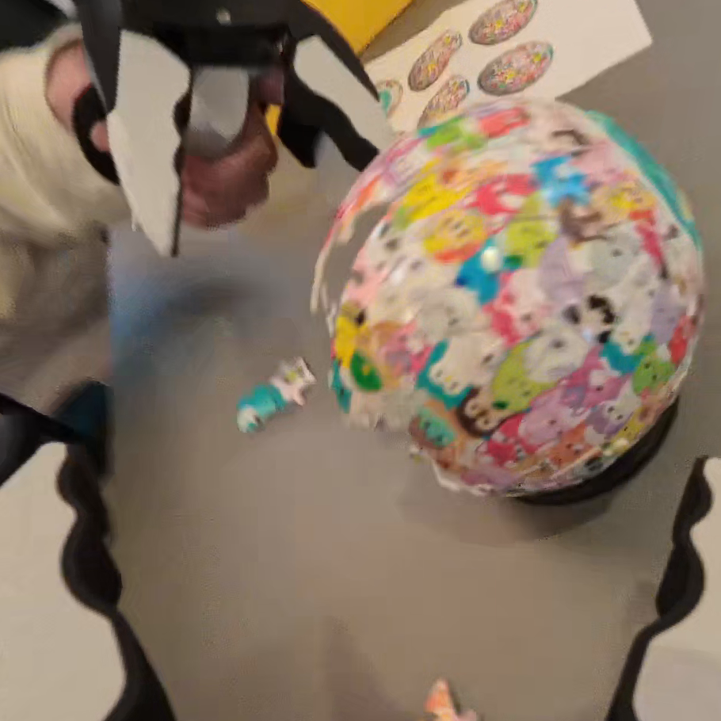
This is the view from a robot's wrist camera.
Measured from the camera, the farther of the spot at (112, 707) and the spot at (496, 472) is the spot at (496, 472).
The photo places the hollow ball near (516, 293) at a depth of 6.6 inches.
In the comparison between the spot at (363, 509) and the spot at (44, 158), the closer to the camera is the spot at (363, 509).
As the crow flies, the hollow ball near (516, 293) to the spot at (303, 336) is 10.2 inches.
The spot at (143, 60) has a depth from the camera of 11.2 inches.
